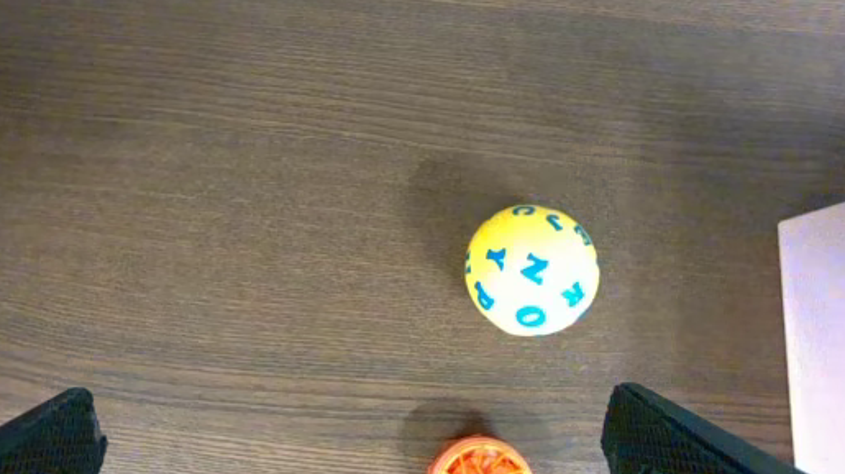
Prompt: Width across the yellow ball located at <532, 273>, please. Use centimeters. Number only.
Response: 6.2

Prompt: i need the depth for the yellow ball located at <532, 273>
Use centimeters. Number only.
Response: 24.5

